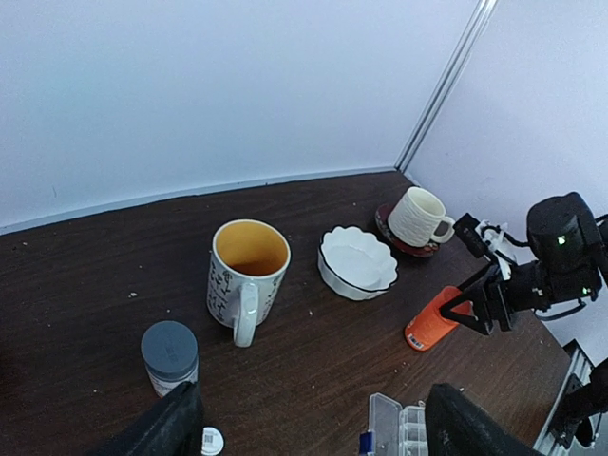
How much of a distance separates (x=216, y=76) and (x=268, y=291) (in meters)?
0.34

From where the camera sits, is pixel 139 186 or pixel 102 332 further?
pixel 139 186

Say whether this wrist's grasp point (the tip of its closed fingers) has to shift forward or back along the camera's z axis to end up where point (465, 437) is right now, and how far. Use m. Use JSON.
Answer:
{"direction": "back", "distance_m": 0.027}

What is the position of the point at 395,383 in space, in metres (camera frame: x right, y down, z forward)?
(0.118, 0.207, 0.412)

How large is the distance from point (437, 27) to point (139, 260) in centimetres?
78.7

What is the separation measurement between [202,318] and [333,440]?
227mm

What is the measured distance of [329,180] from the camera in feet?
2.38

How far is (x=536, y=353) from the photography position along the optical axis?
0.54 metres

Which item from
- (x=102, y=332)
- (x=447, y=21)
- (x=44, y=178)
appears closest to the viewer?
(x=102, y=332)

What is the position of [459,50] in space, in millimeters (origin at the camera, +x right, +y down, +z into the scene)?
(389, -495, 689)

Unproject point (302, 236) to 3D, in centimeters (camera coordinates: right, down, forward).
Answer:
(-1.8, -0.3, 56.7)

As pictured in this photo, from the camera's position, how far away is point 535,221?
275 millimetres

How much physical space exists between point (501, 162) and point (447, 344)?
1.626 ft

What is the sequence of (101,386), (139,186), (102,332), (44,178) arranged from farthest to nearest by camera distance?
1. (139,186)
2. (44,178)
3. (102,332)
4. (101,386)

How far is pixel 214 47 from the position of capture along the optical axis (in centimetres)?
40.7

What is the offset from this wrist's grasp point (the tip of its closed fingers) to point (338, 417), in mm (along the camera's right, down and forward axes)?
(31, 171, 262)

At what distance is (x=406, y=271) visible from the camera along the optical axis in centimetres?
58.7

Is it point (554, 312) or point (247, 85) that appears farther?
point (554, 312)

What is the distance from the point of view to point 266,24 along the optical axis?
42.4 cm

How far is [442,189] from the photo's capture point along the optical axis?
866mm

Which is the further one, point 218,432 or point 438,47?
point 438,47

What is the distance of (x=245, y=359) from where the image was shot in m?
0.37

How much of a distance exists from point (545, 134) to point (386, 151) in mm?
437

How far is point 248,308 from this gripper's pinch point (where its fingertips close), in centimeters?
22.7

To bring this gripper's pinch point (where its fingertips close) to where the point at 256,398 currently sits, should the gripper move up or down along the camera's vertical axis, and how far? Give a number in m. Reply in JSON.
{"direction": "down", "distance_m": 0.137}

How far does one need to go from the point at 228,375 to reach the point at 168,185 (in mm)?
357

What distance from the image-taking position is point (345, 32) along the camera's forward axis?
509 mm
